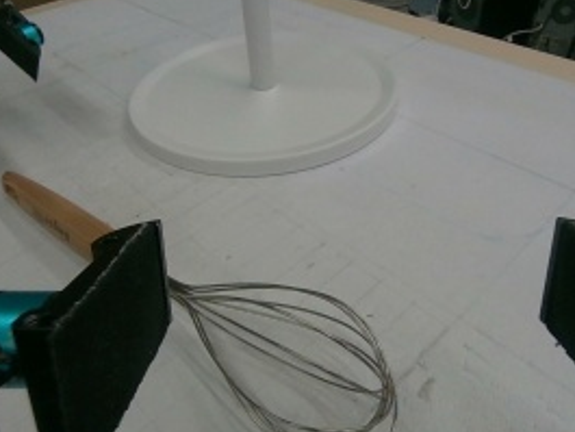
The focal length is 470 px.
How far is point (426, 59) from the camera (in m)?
0.415
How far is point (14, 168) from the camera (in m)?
0.322
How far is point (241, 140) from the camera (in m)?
0.314
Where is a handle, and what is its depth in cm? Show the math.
Pixel: (50, 216)
Edges: (42, 225), (61, 196)
Size in pixels = √((61 − 42)² + (225 − 196)²) = 35 px
Real size ≈ 1.9 cm
Distance = focal length × real size ÷ size in pixels = 470 × 1.9 ÷ 35 = 25.5 cm
